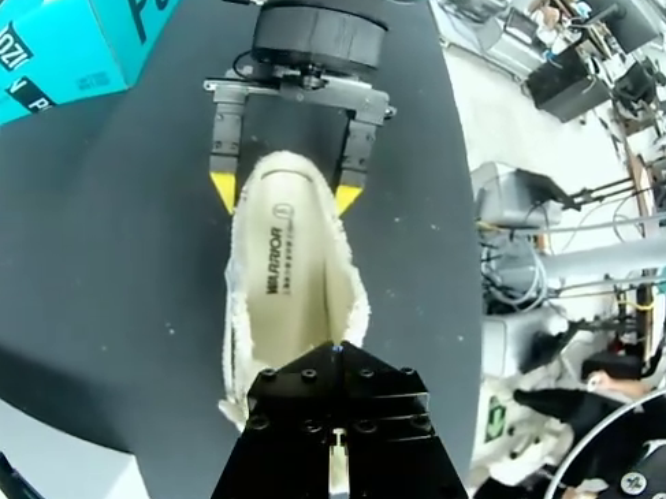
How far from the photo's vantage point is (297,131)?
0.888ft

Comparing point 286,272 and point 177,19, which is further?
point 177,19

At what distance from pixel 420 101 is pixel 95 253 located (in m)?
0.404

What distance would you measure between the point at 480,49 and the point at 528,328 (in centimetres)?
162.4

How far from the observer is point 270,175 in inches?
8.57

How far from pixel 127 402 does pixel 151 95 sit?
0.309m

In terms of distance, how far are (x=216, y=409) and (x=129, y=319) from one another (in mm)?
111

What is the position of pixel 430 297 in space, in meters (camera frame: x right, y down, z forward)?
(0.101, 0.050, 0.286)

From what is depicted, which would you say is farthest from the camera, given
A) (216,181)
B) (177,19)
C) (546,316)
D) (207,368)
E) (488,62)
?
(488,62)

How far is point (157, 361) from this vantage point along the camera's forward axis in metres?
0.207

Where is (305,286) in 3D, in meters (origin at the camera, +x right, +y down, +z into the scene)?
(-0.021, 0.029, 0.224)

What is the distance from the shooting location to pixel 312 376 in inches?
3.33

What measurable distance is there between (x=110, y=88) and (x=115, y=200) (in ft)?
0.456

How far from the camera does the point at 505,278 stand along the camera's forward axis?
0.963 metres

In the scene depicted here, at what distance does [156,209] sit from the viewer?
0.224 meters

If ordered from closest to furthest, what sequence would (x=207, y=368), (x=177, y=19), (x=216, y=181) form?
(x=216, y=181), (x=207, y=368), (x=177, y=19)

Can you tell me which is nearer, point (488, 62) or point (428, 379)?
point (428, 379)

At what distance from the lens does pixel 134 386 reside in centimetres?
19.5

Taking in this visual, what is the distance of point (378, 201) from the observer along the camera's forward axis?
28.4 cm

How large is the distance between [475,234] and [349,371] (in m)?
0.286

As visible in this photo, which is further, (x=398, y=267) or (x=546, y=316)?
(x=546, y=316)

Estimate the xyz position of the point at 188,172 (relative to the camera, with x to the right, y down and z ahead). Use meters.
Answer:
(-0.134, -0.070, 0.236)

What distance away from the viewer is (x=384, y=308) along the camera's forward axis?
0.270 metres
